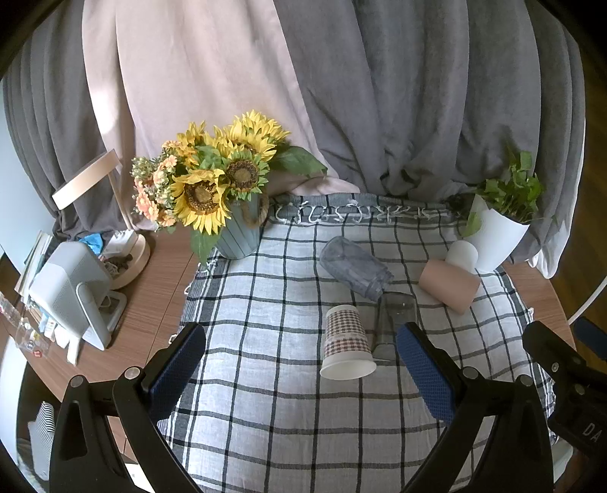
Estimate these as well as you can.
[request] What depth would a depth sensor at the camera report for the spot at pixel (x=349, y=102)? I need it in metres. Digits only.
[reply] 0.353
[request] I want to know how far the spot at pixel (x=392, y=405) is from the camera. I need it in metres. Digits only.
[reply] 0.261
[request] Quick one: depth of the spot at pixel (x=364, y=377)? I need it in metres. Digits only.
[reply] 0.297
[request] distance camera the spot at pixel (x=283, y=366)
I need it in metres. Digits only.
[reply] 0.318
